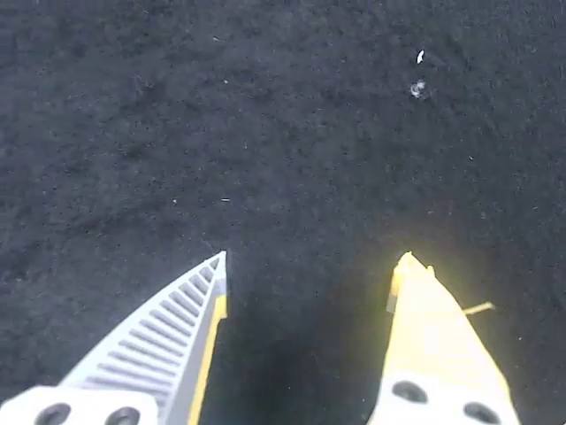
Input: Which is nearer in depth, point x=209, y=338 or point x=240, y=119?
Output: Checking point x=209, y=338 against point x=240, y=119, the one with less depth is point x=209, y=338.
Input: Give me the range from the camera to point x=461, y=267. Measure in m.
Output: The depth of point x=461, y=267 is 0.191 m.
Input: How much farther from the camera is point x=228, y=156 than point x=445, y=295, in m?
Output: Relative to point x=445, y=295, point x=228, y=156 is further back by 0.058 m.
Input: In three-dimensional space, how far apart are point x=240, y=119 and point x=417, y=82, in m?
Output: The vector from point x=240, y=119 to point x=417, y=82 has a length of 0.093 m.
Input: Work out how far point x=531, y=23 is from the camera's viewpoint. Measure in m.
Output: The distance between the lens and point x=531, y=23 is 0.231 m.
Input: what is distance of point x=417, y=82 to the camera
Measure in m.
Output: The distance between the lens and point x=417, y=82 is 0.200 m.
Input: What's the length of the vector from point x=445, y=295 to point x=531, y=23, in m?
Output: The estimated distance from point x=531, y=23 to point x=445, y=295 is 0.205 m.
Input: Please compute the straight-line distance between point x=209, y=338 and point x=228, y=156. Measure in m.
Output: The Euclidean distance from point x=209, y=338 to point x=228, y=156 measures 0.084 m.
